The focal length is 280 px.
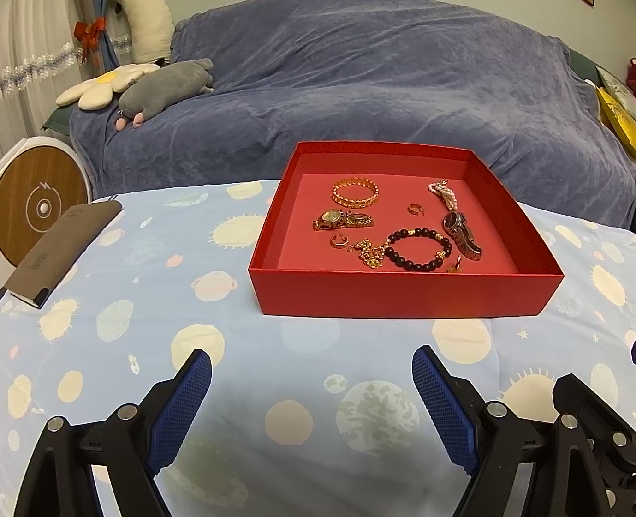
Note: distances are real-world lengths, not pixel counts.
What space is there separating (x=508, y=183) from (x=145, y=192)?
87.4cm

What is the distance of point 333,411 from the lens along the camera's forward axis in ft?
0.516

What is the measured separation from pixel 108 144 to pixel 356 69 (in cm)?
97.1

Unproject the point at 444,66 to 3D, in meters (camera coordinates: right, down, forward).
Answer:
(0.486, -0.750, 0.842)

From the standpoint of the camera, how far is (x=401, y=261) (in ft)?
0.799

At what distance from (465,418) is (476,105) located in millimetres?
986

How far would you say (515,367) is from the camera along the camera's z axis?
0.164m

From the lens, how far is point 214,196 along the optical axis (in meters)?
0.355

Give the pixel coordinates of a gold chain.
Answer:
[369,254]

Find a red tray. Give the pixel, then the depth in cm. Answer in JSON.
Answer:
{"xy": [404, 297], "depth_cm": 18.8}

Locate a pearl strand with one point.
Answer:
(443,193)

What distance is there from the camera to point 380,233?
11.14 inches

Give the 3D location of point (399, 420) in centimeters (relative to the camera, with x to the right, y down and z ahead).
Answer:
(5.1, 9.8, 15.0)

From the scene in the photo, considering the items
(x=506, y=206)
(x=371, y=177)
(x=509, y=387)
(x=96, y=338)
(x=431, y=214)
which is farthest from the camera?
(x=371, y=177)

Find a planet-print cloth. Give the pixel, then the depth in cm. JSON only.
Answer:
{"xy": [265, 373], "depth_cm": 17.9}

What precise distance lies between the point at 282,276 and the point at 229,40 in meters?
1.412

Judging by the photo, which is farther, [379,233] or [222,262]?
[379,233]

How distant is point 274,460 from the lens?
0.441ft

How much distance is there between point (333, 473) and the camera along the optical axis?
0.127 meters

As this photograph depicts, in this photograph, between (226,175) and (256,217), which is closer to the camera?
(256,217)

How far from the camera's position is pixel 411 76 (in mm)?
866
